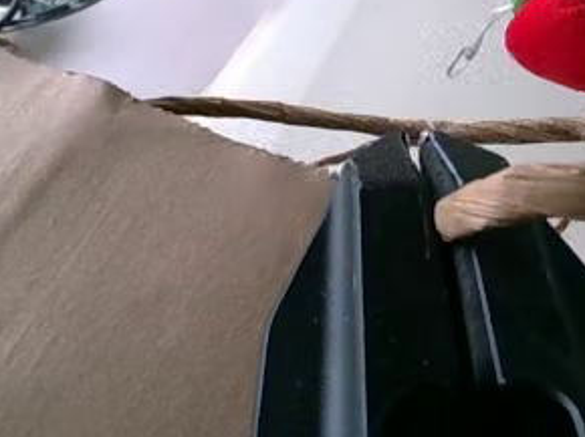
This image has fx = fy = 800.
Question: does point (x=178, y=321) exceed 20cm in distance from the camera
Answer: no

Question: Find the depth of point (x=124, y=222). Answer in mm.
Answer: approximately 115mm

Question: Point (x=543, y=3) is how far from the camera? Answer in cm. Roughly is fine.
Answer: approximately 24cm

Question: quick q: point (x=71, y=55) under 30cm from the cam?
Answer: no

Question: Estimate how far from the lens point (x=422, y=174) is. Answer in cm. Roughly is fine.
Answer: approximately 9cm

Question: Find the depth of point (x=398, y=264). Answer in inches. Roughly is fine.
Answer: approximately 3in

